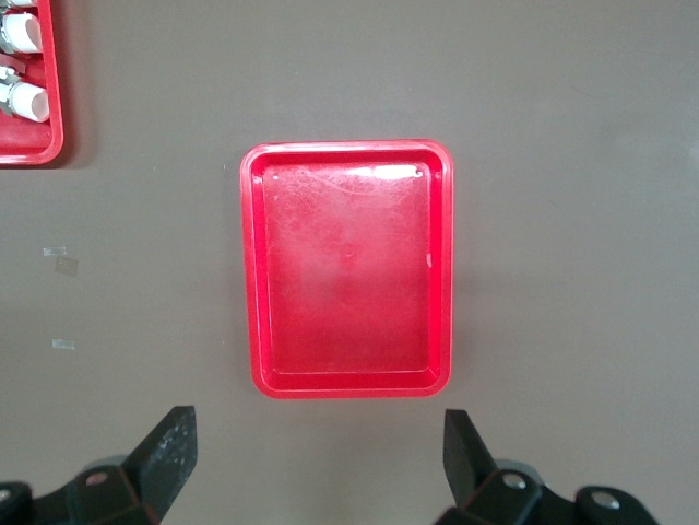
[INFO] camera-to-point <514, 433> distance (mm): 602
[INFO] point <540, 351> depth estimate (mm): 585
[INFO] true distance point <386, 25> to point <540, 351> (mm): 478
